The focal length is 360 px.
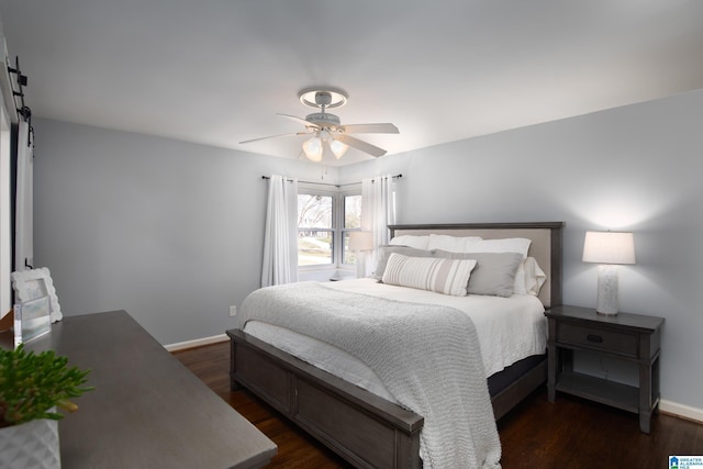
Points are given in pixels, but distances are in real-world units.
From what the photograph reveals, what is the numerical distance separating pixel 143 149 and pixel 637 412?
4.68 meters

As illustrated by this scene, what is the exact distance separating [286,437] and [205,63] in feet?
7.80

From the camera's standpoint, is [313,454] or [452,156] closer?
[313,454]

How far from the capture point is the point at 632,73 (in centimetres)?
228

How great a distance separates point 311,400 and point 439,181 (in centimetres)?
279

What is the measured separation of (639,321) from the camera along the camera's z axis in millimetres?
2512

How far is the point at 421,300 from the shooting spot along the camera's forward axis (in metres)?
2.70

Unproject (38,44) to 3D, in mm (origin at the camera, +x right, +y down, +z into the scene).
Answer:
(-1700, -1033, 1969)

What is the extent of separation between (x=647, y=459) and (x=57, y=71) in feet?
14.0

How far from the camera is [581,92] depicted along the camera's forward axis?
2.57m

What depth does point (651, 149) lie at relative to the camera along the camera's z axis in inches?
106

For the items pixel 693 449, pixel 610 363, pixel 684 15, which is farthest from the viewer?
pixel 610 363

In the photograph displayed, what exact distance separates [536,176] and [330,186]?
289 centimetres

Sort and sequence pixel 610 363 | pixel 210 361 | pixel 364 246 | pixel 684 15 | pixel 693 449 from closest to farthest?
1. pixel 684 15
2. pixel 693 449
3. pixel 610 363
4. pixel 210 361
5. pixel 364 246

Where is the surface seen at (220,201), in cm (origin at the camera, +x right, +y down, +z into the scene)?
(-153, -38, 421)

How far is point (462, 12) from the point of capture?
1700 millimetres

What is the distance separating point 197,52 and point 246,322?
196cm

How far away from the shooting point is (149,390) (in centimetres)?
98

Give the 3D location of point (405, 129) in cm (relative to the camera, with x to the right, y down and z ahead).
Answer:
(53, -102, 350)

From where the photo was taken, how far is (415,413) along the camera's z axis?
65.8 inches

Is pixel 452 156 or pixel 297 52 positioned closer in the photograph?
pixel 297 52

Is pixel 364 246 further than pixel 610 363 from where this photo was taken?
Yes

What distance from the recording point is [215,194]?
4172mm
